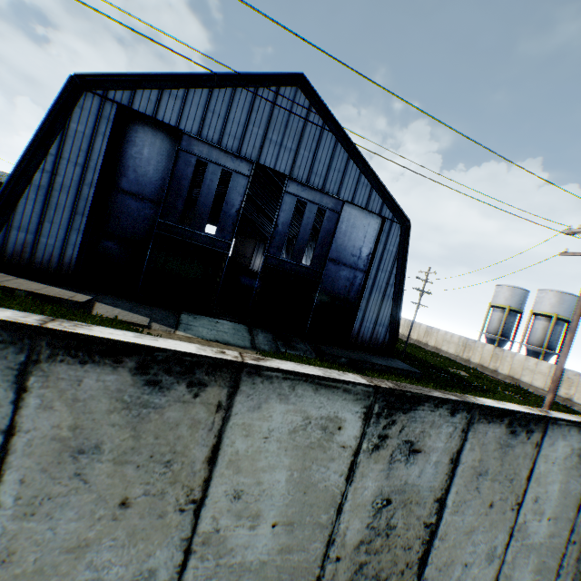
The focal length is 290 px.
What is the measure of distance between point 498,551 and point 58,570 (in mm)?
4371

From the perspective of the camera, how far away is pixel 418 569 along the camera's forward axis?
9.77 feet

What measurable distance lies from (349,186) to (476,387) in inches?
780

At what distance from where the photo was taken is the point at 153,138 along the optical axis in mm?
17469

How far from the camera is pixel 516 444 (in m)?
3.23

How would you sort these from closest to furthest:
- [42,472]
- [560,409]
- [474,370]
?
[42,472], [560,409], [474,370]

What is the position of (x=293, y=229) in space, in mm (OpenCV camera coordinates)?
(498, -9611, 45562)

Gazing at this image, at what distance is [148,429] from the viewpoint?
195 cm

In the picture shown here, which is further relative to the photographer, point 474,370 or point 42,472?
point 474,370

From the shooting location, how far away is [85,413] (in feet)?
5.97

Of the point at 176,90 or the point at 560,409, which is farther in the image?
the point at 560,409

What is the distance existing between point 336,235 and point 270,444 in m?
20.3

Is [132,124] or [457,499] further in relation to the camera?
[132,124]

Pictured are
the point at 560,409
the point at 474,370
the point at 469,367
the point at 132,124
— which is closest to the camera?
the point at 132,124

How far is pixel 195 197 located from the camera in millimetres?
55844

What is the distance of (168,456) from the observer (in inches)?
79.4

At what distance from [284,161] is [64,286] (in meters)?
15.2

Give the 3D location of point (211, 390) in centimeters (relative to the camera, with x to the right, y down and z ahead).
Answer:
(-56, 71, 206)

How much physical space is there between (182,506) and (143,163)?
64.4 feet

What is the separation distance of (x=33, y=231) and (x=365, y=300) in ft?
70.9

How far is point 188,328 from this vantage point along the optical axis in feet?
54.1

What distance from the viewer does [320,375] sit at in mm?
2322

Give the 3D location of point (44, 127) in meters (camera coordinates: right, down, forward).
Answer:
(-12.87, -8.51, 15.16)
